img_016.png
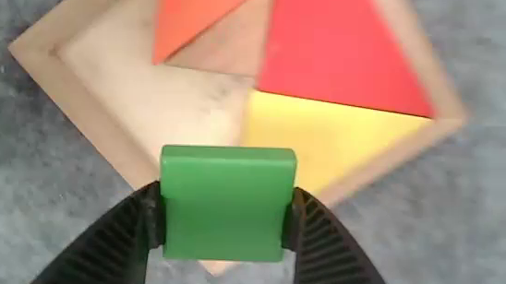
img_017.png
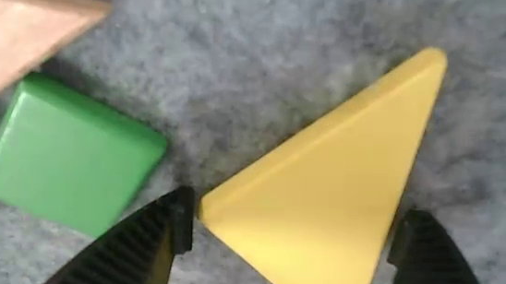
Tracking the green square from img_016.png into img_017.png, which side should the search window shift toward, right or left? Left.
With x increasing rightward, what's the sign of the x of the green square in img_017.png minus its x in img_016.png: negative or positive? Negative.
